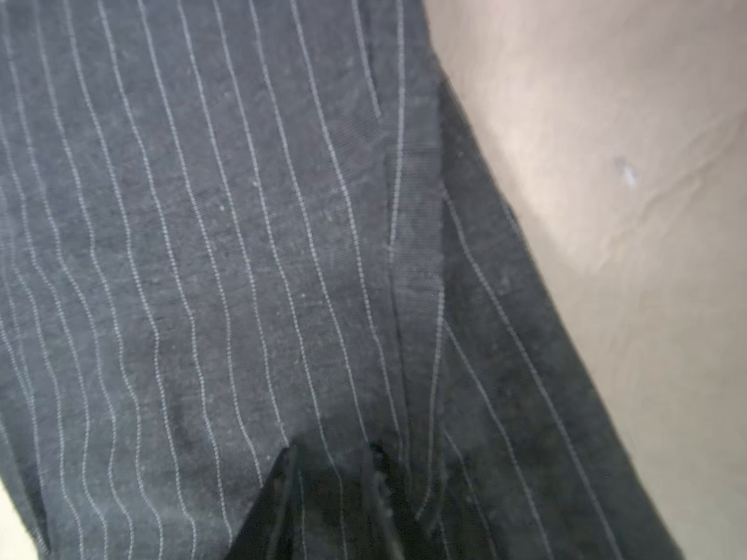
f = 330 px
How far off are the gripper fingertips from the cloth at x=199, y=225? It measures 7.7 cm.
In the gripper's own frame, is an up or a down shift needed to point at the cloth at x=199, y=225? You'd move up.
